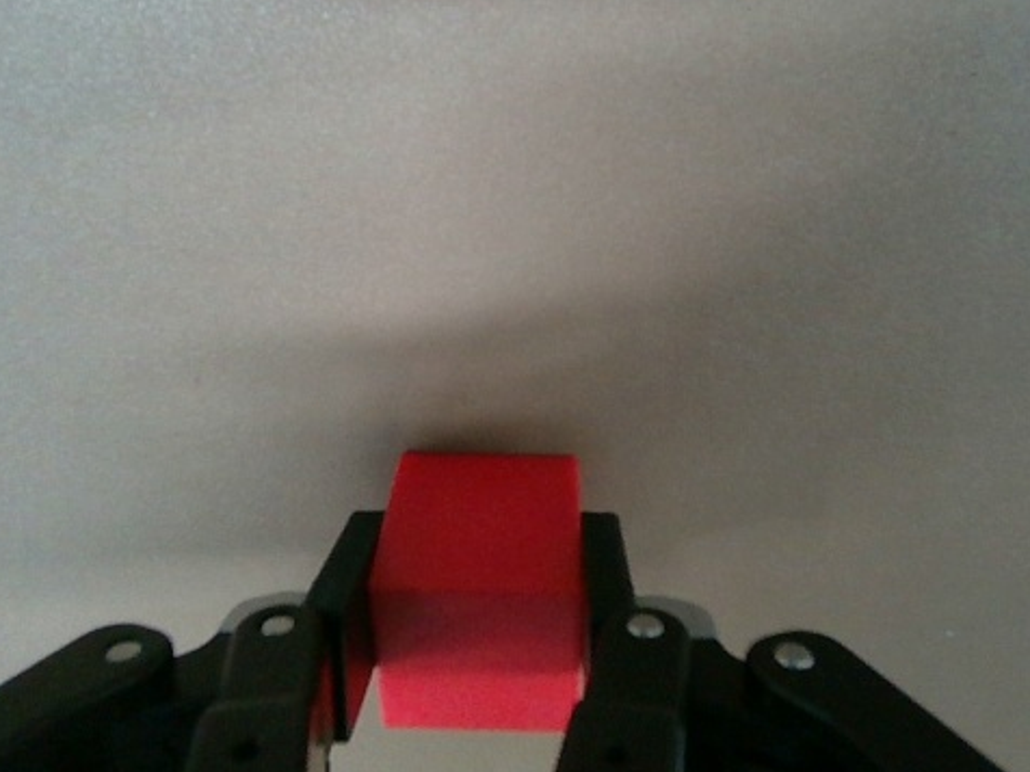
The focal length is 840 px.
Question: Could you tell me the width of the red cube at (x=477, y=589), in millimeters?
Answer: Approx. 34 millimeters.

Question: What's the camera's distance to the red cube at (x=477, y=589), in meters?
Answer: Approx. 0.133 meters.

